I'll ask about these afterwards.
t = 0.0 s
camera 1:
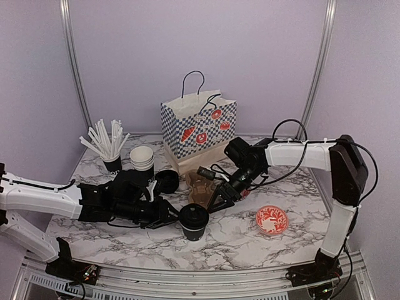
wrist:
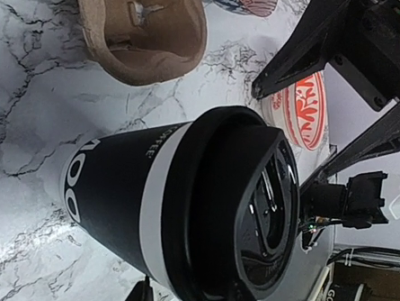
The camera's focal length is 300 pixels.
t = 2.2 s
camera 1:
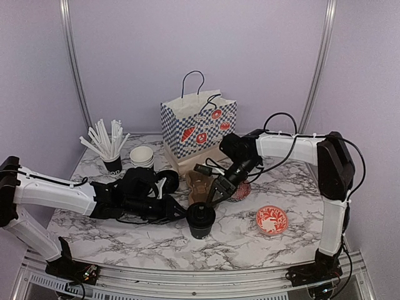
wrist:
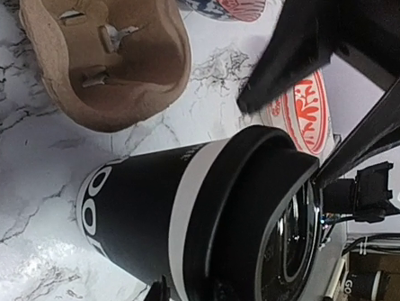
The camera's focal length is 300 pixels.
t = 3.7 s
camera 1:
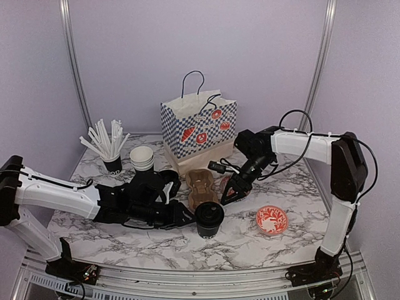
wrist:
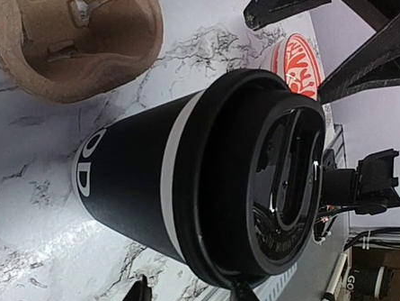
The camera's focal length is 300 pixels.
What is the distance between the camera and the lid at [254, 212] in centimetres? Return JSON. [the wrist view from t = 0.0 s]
{"answer_cm": 10.6}
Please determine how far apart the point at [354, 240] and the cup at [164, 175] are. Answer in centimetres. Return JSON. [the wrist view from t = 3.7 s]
{"answer_cm": 72.8}
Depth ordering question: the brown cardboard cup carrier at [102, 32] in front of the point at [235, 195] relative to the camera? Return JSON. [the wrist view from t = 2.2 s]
{"answer": false}
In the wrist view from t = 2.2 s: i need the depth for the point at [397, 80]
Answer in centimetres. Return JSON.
{"answer_cm": 9.7}
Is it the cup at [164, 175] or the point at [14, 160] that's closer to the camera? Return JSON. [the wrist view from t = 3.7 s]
{"answer": "cup at [164, 175]"}
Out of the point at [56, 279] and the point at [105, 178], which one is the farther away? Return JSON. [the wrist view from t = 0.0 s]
{"answer": "point at [56, 279]"}
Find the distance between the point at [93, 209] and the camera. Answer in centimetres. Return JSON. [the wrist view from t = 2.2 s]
{"answer_cm": 15.3}
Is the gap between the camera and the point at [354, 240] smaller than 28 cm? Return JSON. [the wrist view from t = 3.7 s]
{"answer": false}
